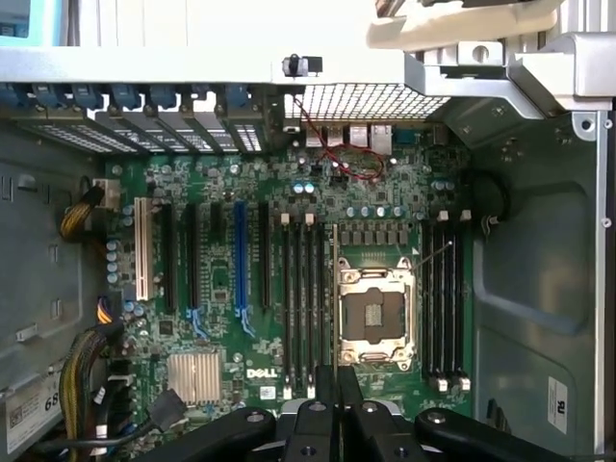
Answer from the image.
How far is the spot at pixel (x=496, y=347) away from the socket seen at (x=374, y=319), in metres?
Somewhere around 0.101m.

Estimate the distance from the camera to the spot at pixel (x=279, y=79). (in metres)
Estimated at 0.181m.

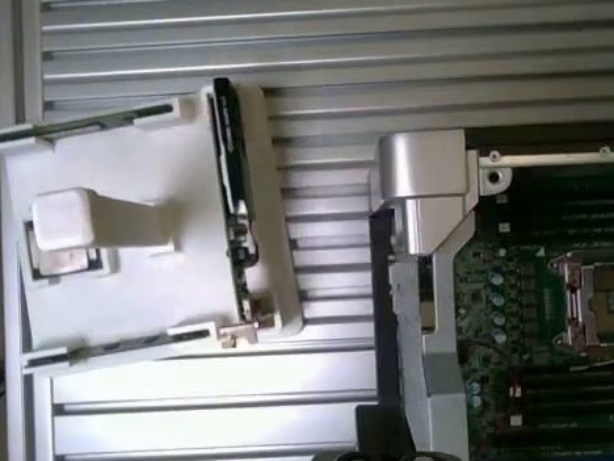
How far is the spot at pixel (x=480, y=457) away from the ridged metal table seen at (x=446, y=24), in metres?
Somewhere around 0.331m.

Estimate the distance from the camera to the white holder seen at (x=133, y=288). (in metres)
Estimated at 0.406m.

